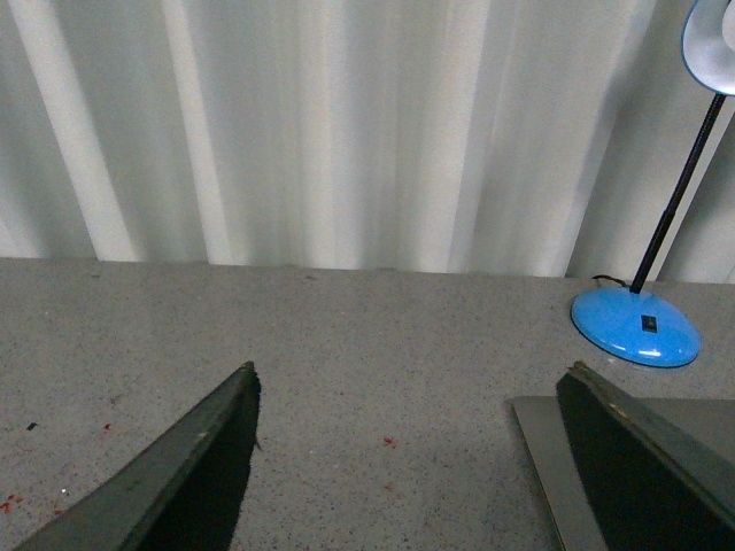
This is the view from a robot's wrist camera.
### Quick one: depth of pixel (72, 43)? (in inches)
approximately 19.1 in

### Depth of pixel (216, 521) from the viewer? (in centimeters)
approximately 8.0 cm

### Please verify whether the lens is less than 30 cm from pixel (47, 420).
no

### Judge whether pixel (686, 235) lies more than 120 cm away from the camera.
no

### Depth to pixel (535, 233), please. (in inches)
approximately 24.5 in

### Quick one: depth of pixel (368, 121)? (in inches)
approximately 21.2 in

